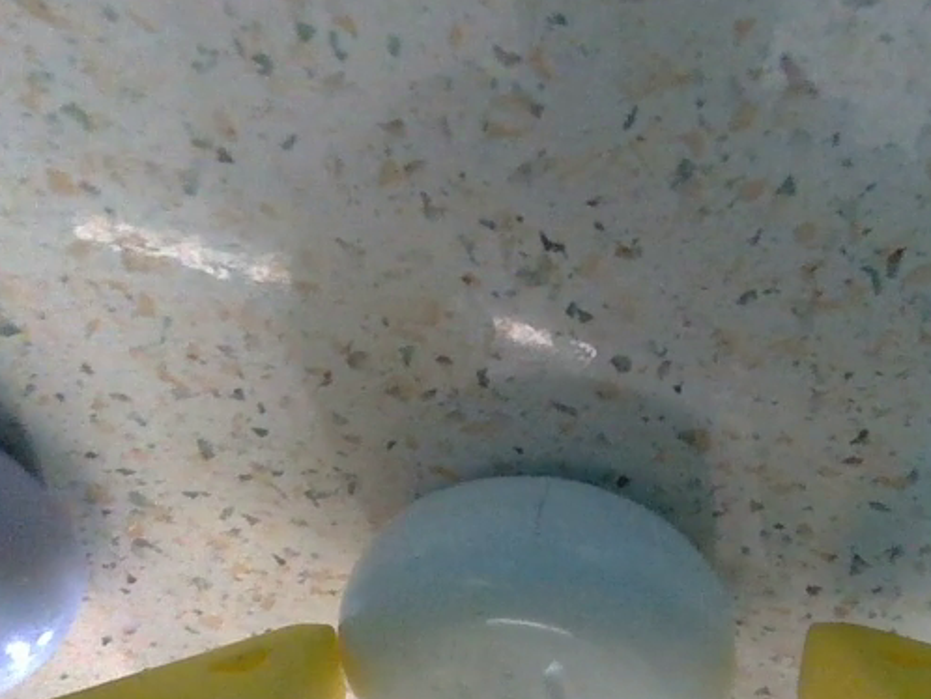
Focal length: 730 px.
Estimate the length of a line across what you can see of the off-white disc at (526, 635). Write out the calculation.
Physical size ≈ 4.4 cm
Edge pixels: (339, 635), (733, 635)
Size in the image = 733 − 339 = 394 px
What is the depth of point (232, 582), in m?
0.109
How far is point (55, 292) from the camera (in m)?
0.083
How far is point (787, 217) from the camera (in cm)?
7.1
